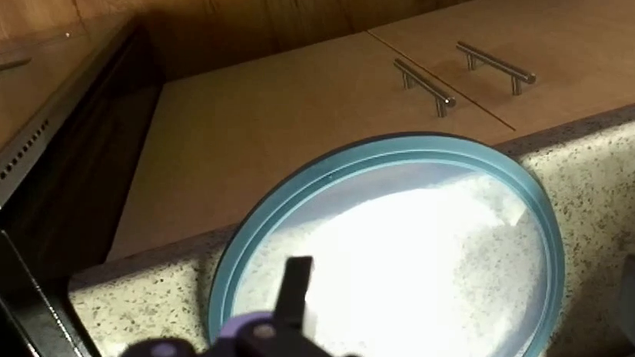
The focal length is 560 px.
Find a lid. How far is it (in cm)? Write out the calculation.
Location: (415, 211)
Opposite edges: (249, 214), (560, 301)
Size in pixels = √((560 − 249)² + (301 − 214)²) = 323 px
Real size ≈ 25.2 cm
Distance = focal length × real size ÷ size in pixels = 560 × 25.2 ÷ 323 = 43.7 cm
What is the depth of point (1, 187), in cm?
37.3
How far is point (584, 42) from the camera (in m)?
0.735
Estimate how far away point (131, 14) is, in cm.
109.6
